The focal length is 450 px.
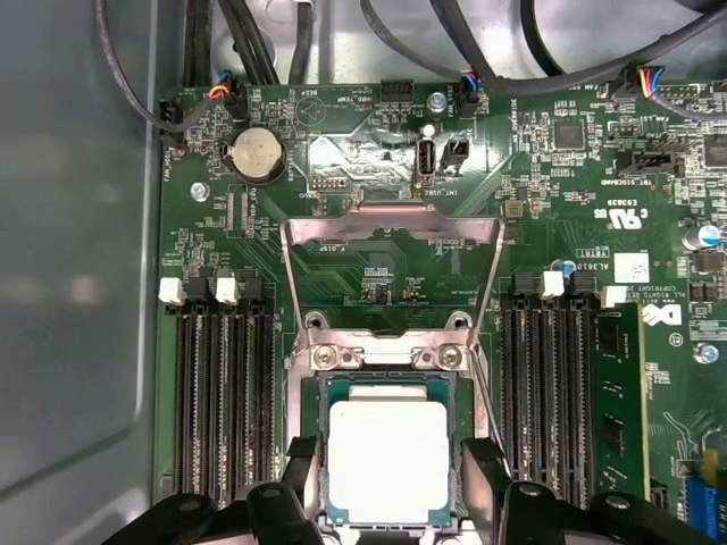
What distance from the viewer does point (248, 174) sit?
0.174 meters

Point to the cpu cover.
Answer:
[436, 225]

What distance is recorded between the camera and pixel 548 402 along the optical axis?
167 millimetres

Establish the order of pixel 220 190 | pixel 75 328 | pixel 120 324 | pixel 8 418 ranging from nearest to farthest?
pixel 8 418 < pixel 75 328 < pixel 120 324 < pixel 220 190

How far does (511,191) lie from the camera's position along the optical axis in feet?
0.575

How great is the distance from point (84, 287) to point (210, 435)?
0.072 metres

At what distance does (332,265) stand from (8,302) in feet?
0.330

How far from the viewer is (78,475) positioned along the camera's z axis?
0.134 m

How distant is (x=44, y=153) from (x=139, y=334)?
7.3 centimetres

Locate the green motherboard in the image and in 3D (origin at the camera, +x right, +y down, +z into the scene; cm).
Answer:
(568, 193), at (8.0, -3.3, 17.4)

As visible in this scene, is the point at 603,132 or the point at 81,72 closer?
the point at 81,72

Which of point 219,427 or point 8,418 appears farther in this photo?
point 219,427

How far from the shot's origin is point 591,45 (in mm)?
192

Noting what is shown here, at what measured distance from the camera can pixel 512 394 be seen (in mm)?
168

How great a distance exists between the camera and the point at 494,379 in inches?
6.63

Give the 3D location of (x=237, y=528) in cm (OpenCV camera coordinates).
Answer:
(-2.6, 5.3, 9.4)

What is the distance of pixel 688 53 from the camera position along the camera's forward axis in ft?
0.619

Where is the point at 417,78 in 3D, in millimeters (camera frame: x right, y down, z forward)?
(23, -86, 193)

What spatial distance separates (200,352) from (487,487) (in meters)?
0.114
